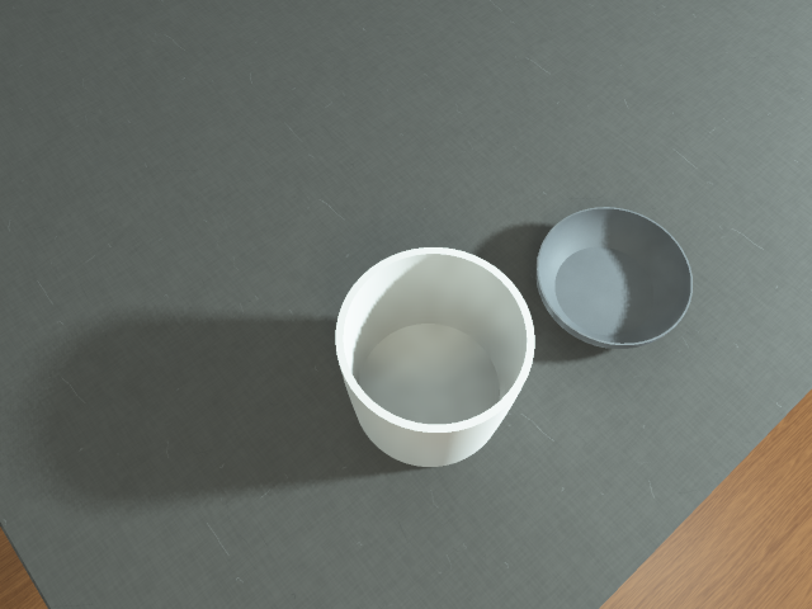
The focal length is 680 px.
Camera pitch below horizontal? 66 deg
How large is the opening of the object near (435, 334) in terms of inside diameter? 10.1 centimetres
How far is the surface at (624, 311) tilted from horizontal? 0 deg
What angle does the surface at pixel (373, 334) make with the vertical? 2 deg
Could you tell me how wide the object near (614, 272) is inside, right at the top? 10.5 centimetres
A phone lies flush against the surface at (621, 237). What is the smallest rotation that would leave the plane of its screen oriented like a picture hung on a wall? 47 deg
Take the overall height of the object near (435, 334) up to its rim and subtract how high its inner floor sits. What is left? 9.9 centimetres
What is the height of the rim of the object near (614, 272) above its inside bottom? 2.7 centimetres
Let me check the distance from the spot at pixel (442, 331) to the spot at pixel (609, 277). 13.1 centimetres
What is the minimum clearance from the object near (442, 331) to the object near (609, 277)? 4.2 centimetres
